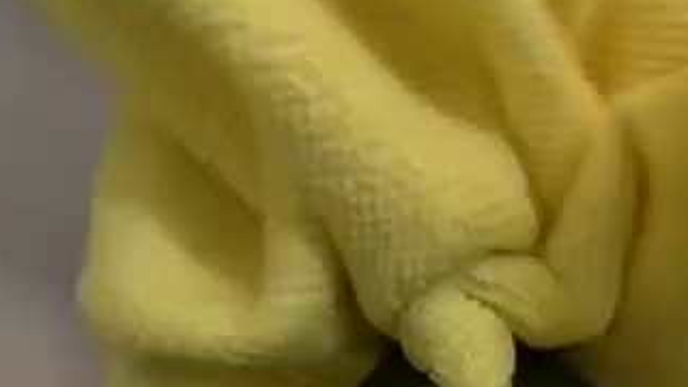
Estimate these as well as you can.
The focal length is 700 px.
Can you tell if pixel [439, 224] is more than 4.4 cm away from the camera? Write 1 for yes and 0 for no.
1
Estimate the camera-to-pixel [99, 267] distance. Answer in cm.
Roughly 10 cm
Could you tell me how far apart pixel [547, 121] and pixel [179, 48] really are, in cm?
Roughly 5 cm
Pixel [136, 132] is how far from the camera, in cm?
Roughly 10 cm
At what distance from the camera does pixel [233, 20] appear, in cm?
Roughly 9 cm
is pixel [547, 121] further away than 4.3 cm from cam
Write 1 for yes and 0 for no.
1
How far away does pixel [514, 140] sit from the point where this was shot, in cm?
Roughly 9 cm
